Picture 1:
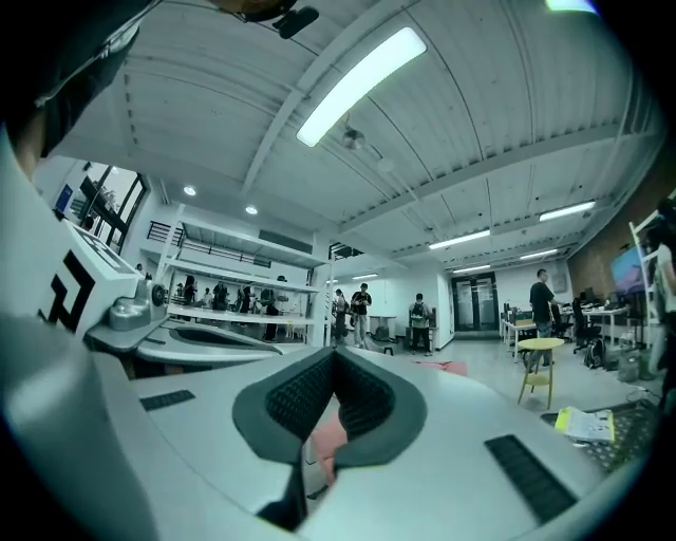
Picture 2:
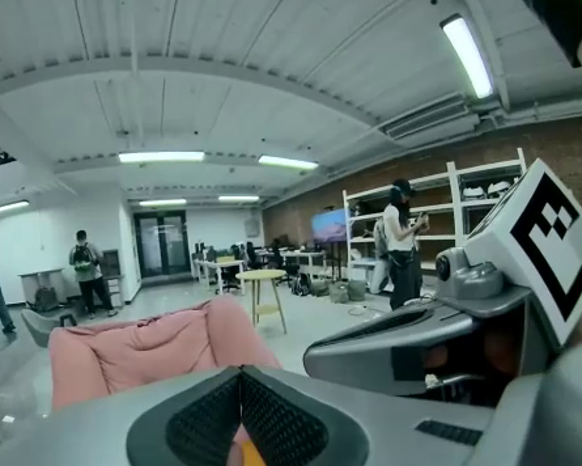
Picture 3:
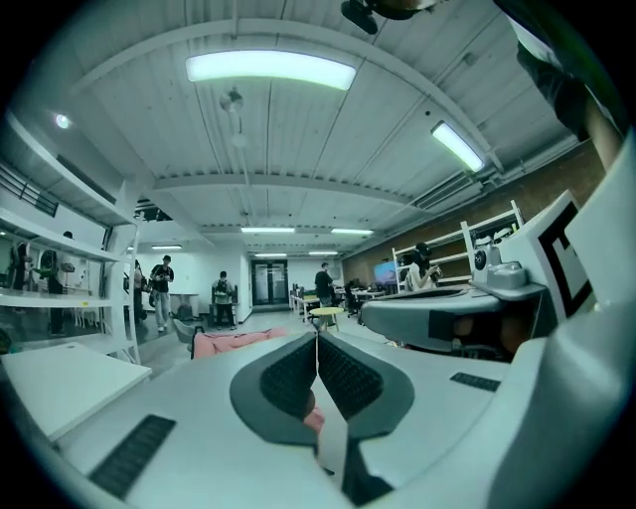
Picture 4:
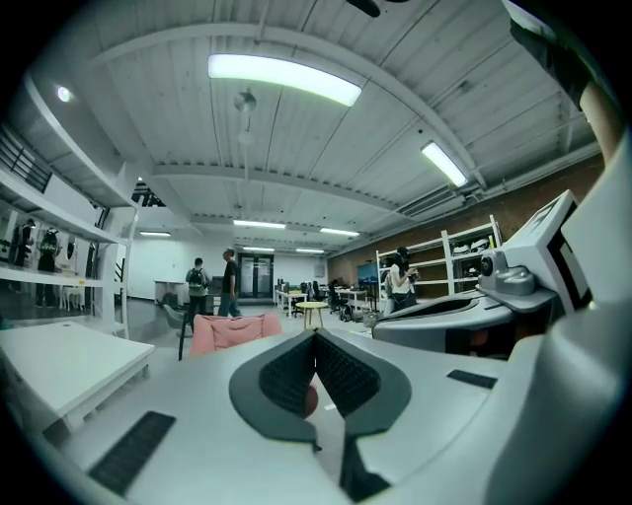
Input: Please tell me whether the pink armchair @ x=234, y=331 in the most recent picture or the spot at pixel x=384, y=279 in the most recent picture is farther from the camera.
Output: The spot at pixel x=384, y=279 in the most recent picture
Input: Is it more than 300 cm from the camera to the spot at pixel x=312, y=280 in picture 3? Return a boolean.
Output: True
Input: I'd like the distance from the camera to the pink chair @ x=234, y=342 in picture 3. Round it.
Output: Roughly 86 cm
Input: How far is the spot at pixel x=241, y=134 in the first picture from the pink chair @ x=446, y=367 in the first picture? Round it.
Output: Roughly 283 cm
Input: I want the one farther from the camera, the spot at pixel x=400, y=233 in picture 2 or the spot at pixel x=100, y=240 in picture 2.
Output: The spot at pixel x=100, y=240 in picture 2
